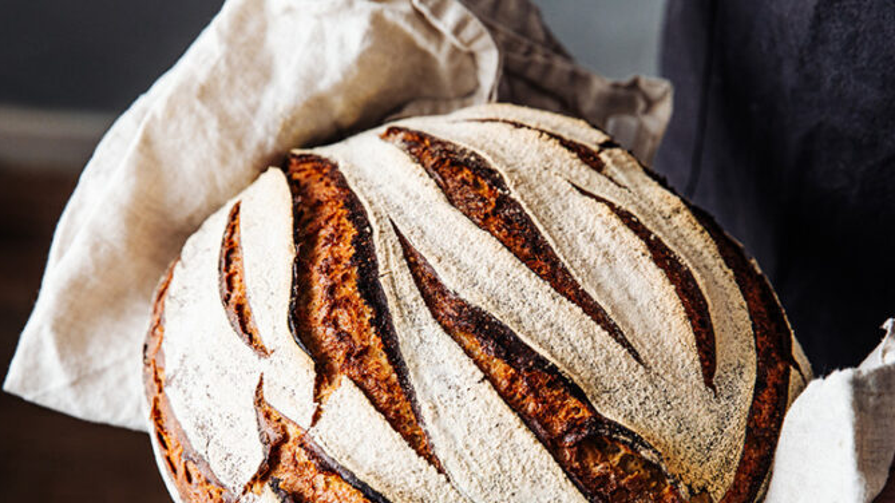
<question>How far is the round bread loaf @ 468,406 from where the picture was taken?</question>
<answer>56.3cm</answer>
